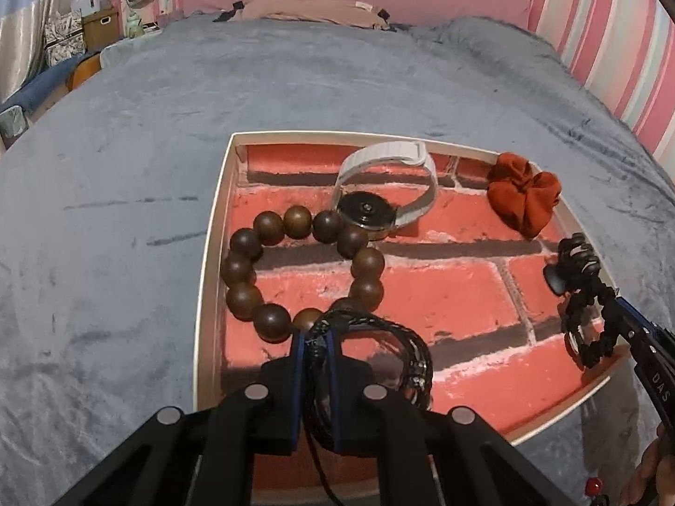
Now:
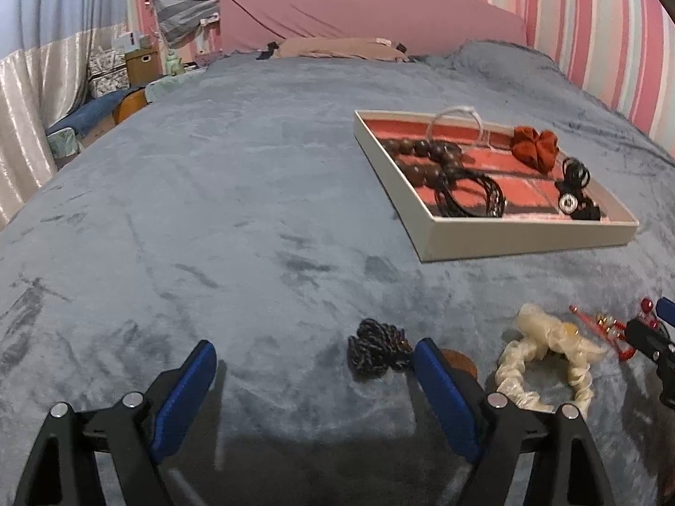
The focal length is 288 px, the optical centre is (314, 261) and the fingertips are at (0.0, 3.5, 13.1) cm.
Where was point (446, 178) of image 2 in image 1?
[324, 327]
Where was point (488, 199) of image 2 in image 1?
[408, 361]
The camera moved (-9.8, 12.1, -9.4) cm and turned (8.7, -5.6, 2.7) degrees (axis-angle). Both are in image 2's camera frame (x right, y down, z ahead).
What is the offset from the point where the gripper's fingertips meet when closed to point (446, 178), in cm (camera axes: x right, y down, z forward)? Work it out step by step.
Match in image 1: (324, 327)
Lens distortion: noticeable, but triangulation still works here
With the camera's turn undone = (324, 327) rotated by (-8.7, 5.6, -2.7) degrees = (358, 375)
Shift in y = 375 - 178 = 197 px
Pixels from centre = 375 - 261 = 114 px
Depth = (focal length · move down - pixels from centre · move ahead) / shift = (288 · 12.1 - 114 · (-9.4)) / 197 = (3484.8 - (-1071.6)) / 197 = 4556.4 / 197 = 23.1 cm
Right of the camera ≈ 11.8 cm
Down from the camera ≈ -7.4 cm
From the fingertips = (right, down, depth) - fingertips = (11.8, -7.4, 23.1) - (0.0, 3.5, 13.1) = (11.8, -10.9, 10.0) cm
Would the fingertips close on that exact spot? no
